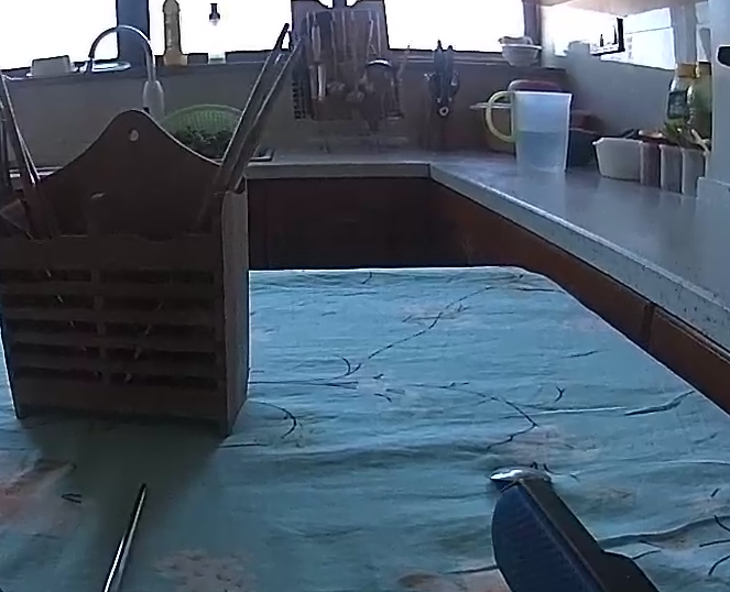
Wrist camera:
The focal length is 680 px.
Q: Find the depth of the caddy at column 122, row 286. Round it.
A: 0.34 m from the camera.
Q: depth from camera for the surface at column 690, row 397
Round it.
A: 0.41 m or so.
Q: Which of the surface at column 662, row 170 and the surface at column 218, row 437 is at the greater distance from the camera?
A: Probably the surface at column 662, row 170.
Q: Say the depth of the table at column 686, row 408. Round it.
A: It's roughly 0.39 m from the lens.
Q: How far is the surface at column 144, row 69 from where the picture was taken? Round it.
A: I'd say 1.74 m.
